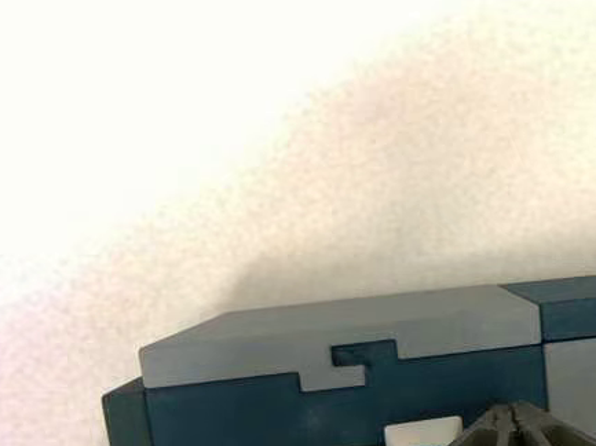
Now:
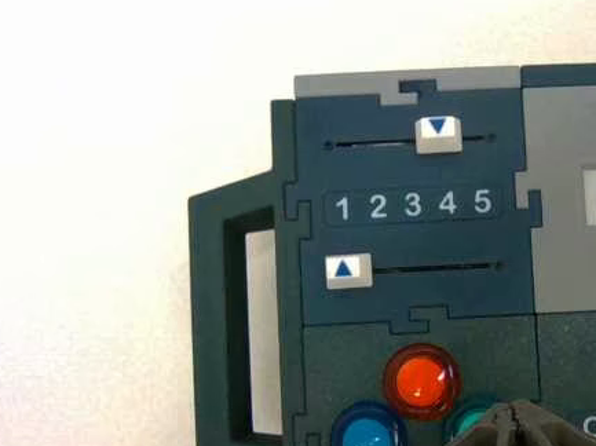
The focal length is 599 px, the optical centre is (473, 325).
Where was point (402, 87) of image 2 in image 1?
[337, 357]
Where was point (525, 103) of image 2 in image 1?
[549, 370]
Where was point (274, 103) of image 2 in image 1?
[109, 399]
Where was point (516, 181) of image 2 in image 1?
out of view
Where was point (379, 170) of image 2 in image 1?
out of view
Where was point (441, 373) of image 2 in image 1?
out of view
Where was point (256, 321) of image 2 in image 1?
out of view
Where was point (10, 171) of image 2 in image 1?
out of view
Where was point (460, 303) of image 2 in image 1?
out of view
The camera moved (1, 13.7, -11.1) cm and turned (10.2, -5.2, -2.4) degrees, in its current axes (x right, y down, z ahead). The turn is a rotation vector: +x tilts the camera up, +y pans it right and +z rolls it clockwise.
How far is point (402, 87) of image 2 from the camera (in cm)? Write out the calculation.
Same point in image 1: (337, 357)
Lens distortion: small
Corrected for the turn = (337, 357) rotated by (-10.2, 5.2, 2.4) degrees = (387, 460)
Shift in y = 460 − 87 = 373 px
Pixels from centre = 460 − 325 = 135 px
Depth = (focal length × move down − pixels from centre × move ahead) ÷ shift = (599 × 13.7 − 135 × (-11.1)) ÷ 373 = (8206.3 − (-1498.5)) ÷ 373 = 9704.8 ÷ 373 = 26.0 cm
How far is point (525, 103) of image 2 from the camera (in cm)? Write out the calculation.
Same point in image 1: (549, 370)
Lens distortion: small
Corrected for the turn = (549, 370) rotated by (-10.2, 5.2, 2.4) degrees = (604, 486)
Shift in y = 486 − 103 = 383 px
Pixels from centre = 486 − 325 = 161 px
Depth = (focal length × move down − pixels from centre × move ahead) ÷ shift = (599 × 13.7 − 161 × (-11.1)) ÷ 383 = (8206.3 − (-1787.1)) ÷ 383 = 9993.4 ÷ 383 = 26.1 cm
